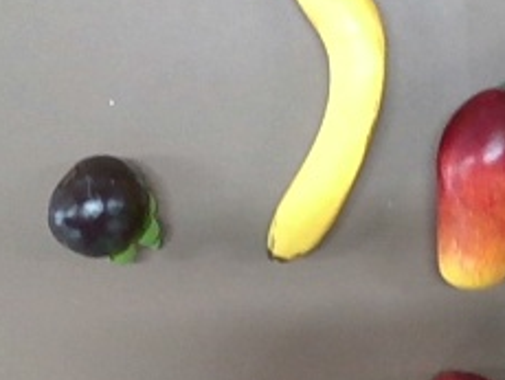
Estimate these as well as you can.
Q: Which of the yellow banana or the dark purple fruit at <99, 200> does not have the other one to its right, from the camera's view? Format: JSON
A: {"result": "the yellow banana"}
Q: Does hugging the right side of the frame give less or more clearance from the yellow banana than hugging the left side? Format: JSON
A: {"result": "less"}
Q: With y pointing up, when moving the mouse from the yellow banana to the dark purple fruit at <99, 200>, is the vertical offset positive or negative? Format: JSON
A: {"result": "negative"}
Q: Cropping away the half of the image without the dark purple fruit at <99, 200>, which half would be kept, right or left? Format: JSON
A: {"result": "left"}
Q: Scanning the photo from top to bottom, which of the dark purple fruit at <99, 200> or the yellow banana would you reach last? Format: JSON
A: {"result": "the dark purple fruit"}
